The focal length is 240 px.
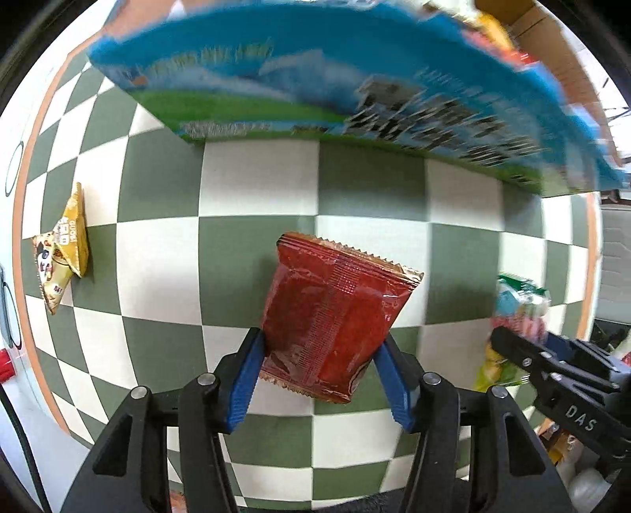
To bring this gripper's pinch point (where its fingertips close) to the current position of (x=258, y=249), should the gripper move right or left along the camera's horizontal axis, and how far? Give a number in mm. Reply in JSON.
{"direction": "left", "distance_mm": 35}

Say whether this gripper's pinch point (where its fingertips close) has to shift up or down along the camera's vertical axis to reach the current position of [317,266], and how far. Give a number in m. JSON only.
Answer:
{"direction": "up", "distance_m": 0.036}

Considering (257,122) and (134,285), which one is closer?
(257,122)

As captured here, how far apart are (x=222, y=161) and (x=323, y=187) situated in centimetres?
6.9

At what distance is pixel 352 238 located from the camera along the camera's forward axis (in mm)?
147

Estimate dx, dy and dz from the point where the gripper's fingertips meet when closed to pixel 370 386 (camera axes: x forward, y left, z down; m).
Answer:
(0.029, -0.040, 0.050)

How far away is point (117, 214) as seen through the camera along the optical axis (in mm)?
135

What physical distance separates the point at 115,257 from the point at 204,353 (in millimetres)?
101

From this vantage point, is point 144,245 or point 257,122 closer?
point 257,122

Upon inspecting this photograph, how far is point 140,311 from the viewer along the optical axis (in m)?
0.14

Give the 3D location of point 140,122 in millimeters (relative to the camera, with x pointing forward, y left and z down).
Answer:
(130, 141, -118)

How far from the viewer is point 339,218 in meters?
0.15

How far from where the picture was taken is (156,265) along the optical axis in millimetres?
140

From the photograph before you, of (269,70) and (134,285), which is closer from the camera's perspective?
(269,70)

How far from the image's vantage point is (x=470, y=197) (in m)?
0.15

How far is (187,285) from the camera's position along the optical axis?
0.14 m

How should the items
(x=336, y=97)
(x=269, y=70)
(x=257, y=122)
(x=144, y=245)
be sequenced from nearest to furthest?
1. (x=269, y=70)
2. (x=336, y=97)
3. (x=257, y=122)
4. (x=144, y=245)

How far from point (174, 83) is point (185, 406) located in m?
0.12

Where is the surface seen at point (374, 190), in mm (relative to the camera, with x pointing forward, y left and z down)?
(147, -38, -50)

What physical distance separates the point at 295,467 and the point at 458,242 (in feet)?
0.75

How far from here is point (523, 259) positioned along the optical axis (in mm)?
158

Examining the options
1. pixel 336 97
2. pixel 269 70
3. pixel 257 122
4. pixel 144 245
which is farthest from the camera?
pixel 144 245

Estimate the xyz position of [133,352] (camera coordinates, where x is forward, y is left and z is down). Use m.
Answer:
(0.143, 0.144, 0.065)

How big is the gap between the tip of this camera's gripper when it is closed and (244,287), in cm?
5.3

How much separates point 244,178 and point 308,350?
10.8cm

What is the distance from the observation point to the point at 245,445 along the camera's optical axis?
15.6 centimetres
